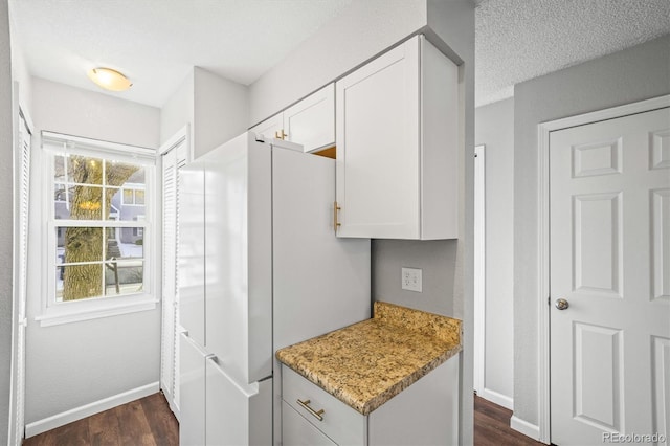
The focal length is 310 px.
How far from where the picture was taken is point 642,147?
5.83 feet

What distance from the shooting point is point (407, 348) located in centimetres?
129

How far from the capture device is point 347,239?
1539 millimetres

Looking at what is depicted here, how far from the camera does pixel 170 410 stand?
8.09 ft

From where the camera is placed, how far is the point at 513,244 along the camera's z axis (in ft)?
7.77

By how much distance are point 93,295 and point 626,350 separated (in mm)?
3823

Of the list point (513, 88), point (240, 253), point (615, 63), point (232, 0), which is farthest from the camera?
point (513, 88)

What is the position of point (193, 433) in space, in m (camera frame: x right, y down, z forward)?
(-0.76, 1.13, 1.64)

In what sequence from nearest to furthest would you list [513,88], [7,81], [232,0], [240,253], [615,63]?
[7,81]
[240,253]
[232,0]
[615,63]
[513,88]

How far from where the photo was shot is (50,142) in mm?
2336

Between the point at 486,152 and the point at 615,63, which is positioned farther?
the point at 486,152

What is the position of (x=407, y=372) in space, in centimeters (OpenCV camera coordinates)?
(26, 53, 108)

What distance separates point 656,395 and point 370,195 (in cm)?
202

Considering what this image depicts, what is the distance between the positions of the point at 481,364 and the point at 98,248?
11.2ft

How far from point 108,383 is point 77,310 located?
0.66 meters

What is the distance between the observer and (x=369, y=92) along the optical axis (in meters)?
1.38

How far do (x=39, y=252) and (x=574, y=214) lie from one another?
377 centimetres

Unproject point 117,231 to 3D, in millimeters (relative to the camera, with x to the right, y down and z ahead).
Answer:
(-1904, 78, 2680)

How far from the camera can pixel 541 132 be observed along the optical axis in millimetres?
2129

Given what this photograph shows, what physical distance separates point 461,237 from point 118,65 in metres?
2.45

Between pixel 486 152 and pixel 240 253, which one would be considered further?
pixel 486 152

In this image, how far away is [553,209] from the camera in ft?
6.87
